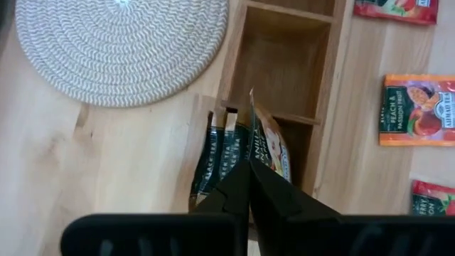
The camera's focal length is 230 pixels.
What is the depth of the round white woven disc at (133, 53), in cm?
20.7
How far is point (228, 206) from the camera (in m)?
0.063
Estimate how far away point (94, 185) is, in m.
0.206
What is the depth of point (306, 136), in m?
0.168
